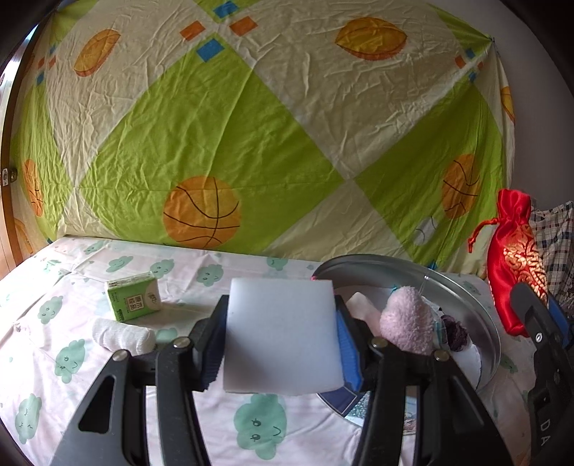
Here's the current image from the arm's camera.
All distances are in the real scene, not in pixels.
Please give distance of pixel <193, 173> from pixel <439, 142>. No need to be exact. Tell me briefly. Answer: Somewhere around 49 centimetres.
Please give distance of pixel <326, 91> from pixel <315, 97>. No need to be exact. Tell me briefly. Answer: Somewhere around 2 centimetres.
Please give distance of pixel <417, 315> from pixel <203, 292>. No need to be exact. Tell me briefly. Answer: Somewhere around 28 centimetres.
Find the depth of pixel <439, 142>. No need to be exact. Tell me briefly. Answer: Depth: 33 centimetres.
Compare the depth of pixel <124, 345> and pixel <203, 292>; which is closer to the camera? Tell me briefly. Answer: pixel <124, 345>
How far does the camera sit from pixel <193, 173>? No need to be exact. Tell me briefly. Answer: It's about 33 centimetres away.
